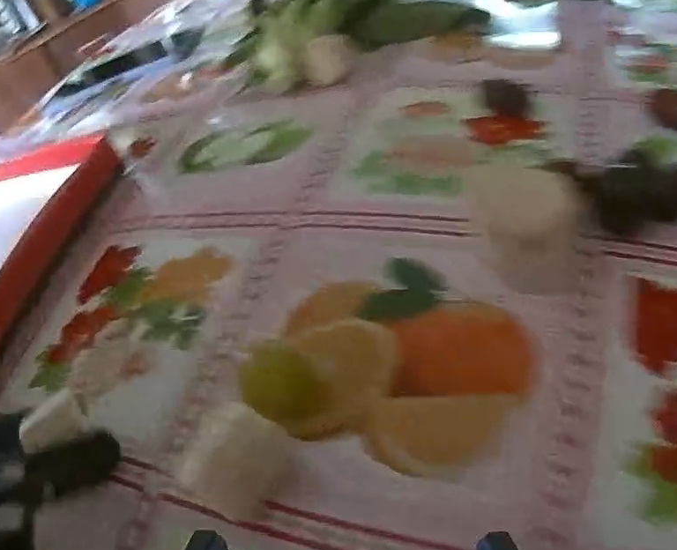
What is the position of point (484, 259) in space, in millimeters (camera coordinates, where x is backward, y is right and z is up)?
(-192, 52, 7)

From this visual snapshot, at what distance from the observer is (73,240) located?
0.289 metres

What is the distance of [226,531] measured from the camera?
0.144m

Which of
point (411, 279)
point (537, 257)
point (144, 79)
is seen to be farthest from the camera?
point (144, 79)

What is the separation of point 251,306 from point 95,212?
15.7 cm

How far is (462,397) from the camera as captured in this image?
0.509 ft

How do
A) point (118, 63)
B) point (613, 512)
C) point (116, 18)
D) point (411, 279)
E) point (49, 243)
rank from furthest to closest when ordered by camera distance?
point (116, 18) → point (118, 63) → point (49, 243) → point (411, 279) → point (613, 512)

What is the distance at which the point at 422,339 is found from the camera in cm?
17.4

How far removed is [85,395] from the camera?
199 mm

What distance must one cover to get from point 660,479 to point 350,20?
355mm

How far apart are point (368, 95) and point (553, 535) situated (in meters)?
0.252

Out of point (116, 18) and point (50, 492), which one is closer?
point (50, 492)

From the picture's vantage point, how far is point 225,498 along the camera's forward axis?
133 mm

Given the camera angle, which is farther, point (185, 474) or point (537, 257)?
point (537, 257)

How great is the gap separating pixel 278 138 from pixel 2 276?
160 millimetres

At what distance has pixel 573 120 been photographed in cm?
24.4

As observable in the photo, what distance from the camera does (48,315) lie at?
0.809 feet

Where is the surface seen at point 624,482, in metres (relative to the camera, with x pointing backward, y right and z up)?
(-0.123, 0.077, -0.052)

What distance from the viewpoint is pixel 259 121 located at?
316 millimetres

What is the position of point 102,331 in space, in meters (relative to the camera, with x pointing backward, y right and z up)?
(-0.223, -0.104, -0.021)

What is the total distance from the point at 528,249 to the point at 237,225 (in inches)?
5.26

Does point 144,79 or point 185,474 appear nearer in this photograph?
point 185,474

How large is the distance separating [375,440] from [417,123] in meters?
0.173
